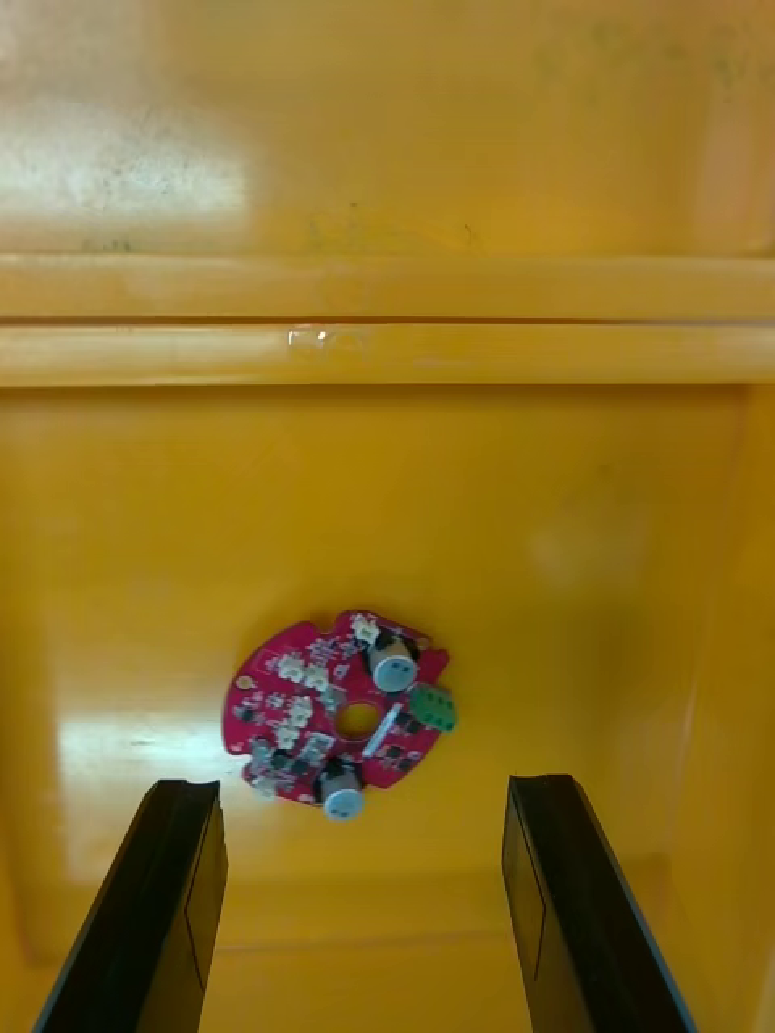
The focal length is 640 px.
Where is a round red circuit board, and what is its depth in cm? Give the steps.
Pixel: (289, 707)
Edges: (224, 734), (435, 683)
Size in the image = √((435 - 224)² + (734 - 683)²) = 217 px
Real size ≈ 8.6 cm
Distance = focal length × real size / size in the image = 640 × 8.6 / 217 = 25.4 cm
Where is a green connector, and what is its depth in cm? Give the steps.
Pixel: (435, 707)
Edges: (408, 699), (456, 714)
Size in the image = √((456 - 408)² + (714 - 699)²) = 50 px
Real size ≈ 2.0 cm
Distance = focal length × real size / size in the image = 640 × 2.0 / 50 = 25.6 cm
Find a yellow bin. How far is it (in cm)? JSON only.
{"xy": [520, 342], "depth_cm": 16.1}
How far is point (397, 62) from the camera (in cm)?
19.7
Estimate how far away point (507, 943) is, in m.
0.303
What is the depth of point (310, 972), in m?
0.294
